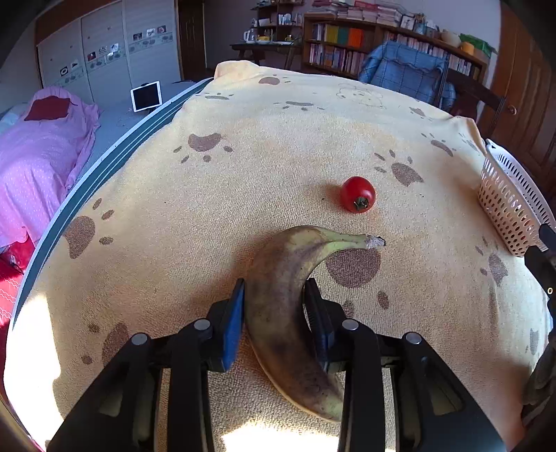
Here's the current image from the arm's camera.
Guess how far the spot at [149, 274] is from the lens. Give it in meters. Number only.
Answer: 0.125
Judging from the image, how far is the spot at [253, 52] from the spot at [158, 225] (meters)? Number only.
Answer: 3.218
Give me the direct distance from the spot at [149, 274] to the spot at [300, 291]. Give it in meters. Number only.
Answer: 0.100
